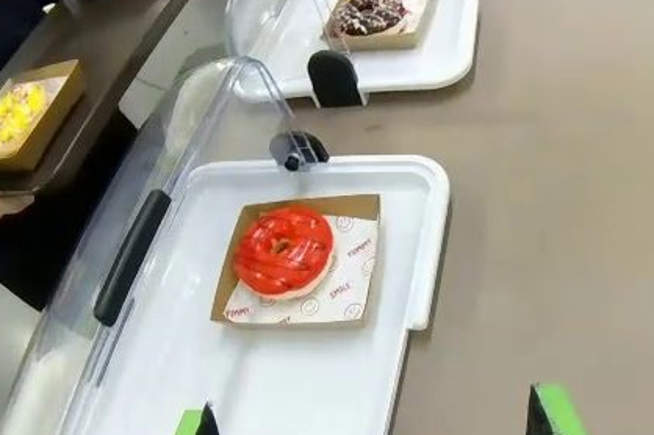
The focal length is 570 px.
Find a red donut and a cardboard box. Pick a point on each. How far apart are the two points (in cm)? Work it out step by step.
Red donut: at (285, 251), depth ≈ 50.1 cm
Cardboard box: at (52, 118), depth ≈ 47.3 cm
Difference across the image ≈ 25.5 cm
Depth difference = 50.1 - 47.3 = 2.8 cm
Straight-line distance = √(difference across the image² + depth difference²) = √(25.5² + 2.8²) = 25.7 cm
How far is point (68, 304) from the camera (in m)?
0.34
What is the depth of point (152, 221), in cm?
33.4
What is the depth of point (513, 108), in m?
0.58
